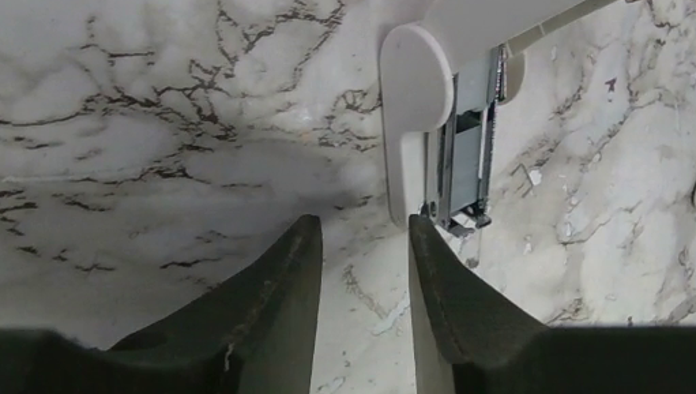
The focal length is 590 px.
If I'm looking through this camera, how far away is the surface at (18, 291)?
0.12 m
If I'm looking through this camera, how far away is the surface at (195, 18)?
0.12 m
If I'm looking through this camera, how far away is the surface at (507, 198)?
0.20 m
If I'm looking through this camera, how far away is the surface at (315, 310)?
0.14 m
